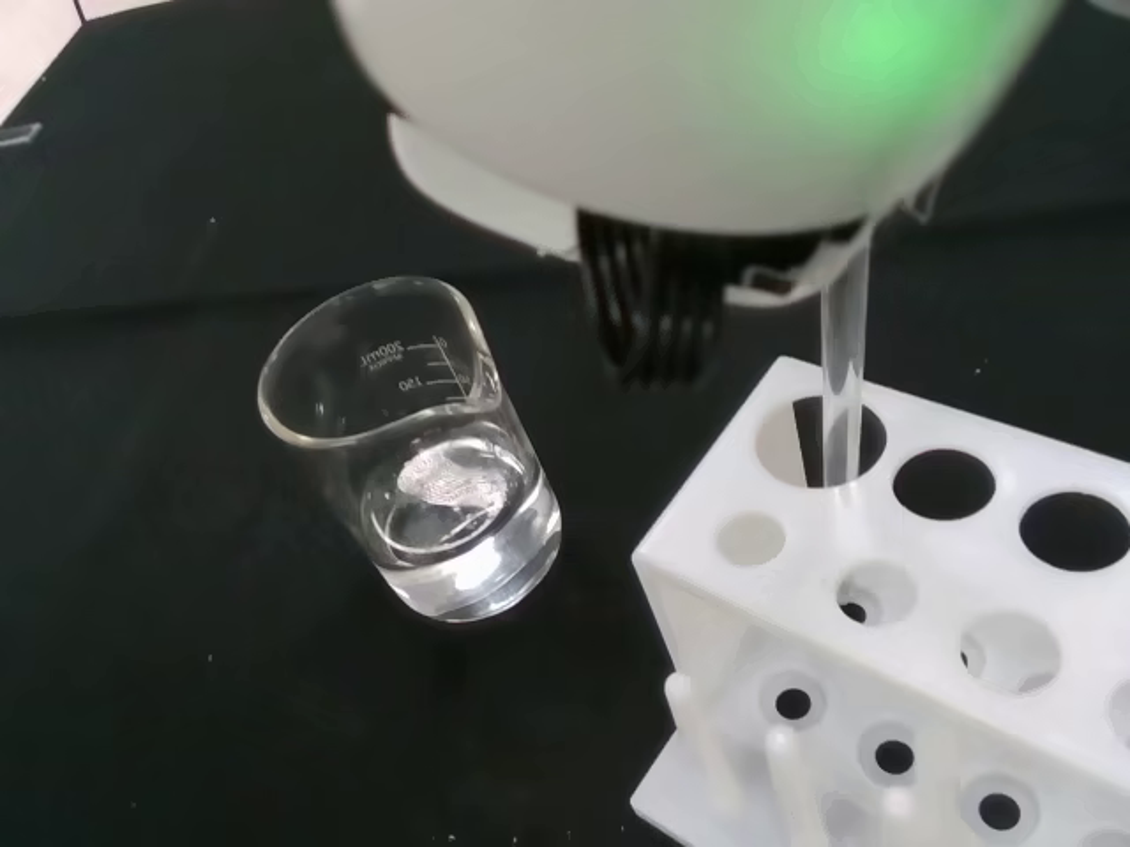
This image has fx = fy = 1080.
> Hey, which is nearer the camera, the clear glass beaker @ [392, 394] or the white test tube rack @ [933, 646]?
The white test tube rack.
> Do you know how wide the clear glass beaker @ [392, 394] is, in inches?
2.4 in.
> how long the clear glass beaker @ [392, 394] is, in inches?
4.5 in.
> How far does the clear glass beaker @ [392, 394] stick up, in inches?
3.9 in.
